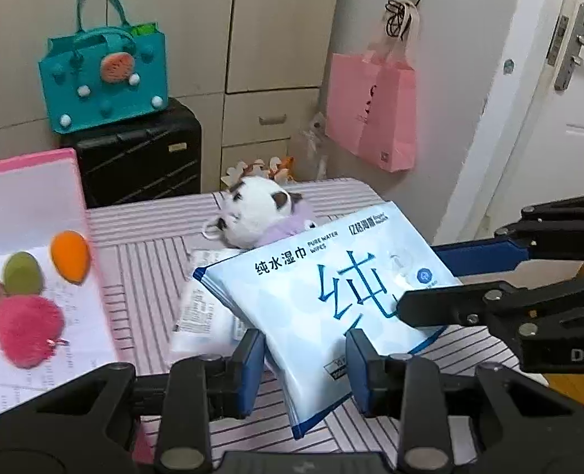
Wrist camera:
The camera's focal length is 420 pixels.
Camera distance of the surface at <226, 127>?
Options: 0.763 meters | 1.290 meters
1.290 meters
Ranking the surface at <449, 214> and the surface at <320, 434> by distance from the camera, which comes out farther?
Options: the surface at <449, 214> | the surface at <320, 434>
the surface at <449, 214>
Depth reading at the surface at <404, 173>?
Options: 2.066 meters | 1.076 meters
1.076 meters
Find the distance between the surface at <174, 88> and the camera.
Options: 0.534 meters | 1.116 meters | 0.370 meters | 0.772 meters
1.116 meters
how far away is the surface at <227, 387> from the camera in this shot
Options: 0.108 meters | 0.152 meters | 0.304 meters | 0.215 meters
0.108 meters
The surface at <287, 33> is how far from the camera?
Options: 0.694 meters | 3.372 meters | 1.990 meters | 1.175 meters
1.175 meters
